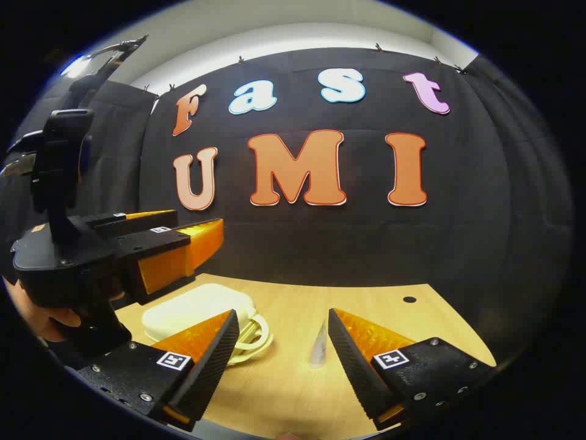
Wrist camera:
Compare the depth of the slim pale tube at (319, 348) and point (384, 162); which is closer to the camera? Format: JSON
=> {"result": "slim pale tube at (319, 348)"}
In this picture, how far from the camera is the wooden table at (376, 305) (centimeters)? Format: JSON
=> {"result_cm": 58.0}
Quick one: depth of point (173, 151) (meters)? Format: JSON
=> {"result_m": 0.824}
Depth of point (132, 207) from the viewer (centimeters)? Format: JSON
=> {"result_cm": 87.3}
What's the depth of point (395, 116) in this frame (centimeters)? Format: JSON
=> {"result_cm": 57.1}
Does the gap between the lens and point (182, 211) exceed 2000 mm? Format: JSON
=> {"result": false}
